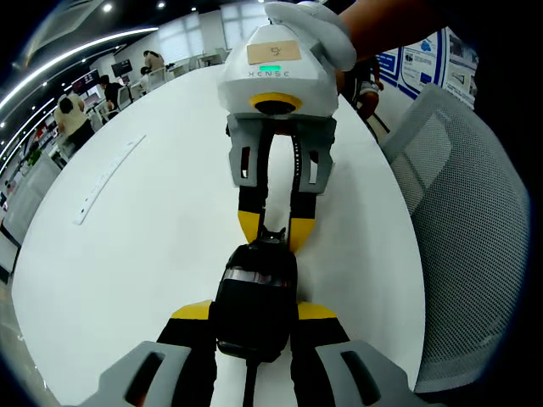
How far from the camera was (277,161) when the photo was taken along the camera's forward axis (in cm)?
27.2

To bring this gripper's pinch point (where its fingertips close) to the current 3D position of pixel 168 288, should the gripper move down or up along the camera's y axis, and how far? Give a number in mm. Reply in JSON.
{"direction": "down", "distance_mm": 23}

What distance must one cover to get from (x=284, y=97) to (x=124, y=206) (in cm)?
30.2

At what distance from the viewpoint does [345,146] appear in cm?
29.3

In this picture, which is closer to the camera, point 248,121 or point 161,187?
point 248,121

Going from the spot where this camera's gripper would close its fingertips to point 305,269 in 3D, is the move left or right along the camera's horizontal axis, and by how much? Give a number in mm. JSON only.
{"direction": "right", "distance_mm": 40}

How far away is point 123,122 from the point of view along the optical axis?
0.548m

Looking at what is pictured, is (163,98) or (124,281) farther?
(163,98)

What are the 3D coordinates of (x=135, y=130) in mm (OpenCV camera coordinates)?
(-425, -282, 442)

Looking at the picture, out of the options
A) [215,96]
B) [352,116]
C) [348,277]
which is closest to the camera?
[348,277]

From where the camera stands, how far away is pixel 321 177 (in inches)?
5.64

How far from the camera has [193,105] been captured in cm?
48.1

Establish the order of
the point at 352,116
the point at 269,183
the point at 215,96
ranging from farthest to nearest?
the point at 215,96 → the point at 352,116 → the point at 269,183

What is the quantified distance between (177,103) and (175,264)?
24.41 inches

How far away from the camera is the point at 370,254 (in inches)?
6.91

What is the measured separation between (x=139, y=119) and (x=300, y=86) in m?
0.738

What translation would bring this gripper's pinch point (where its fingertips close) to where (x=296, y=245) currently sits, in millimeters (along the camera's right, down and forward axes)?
(28, -29, 53)

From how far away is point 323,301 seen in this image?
0.153 m

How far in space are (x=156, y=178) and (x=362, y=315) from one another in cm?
35.6

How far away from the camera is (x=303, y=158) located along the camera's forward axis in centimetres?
13.9

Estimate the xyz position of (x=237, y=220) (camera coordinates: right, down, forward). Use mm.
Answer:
(-31, 8, 213)

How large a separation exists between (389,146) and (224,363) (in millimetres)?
438

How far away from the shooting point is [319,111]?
98 mm

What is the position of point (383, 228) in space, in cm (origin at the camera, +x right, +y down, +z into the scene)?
(15.5, 1.8, 19.3)

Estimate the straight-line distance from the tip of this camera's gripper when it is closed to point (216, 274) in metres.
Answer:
0.080

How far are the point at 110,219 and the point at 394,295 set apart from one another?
1.389ft

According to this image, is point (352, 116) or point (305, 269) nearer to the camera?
point (305, 269)
